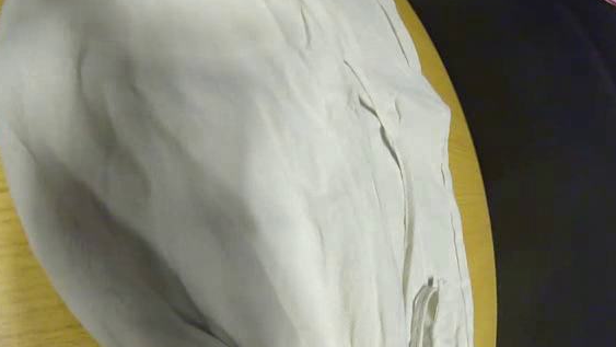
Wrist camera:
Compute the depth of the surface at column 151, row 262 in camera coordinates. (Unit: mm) 112 millimetres from the camera.
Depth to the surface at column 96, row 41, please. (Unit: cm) 11.8 centimetres or so.
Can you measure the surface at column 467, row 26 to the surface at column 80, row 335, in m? Estimated: 0.633 metres.
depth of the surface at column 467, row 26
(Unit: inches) Maybe 19.3 inches.
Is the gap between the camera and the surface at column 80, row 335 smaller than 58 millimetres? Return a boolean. false
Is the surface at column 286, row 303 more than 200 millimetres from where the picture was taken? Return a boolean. false
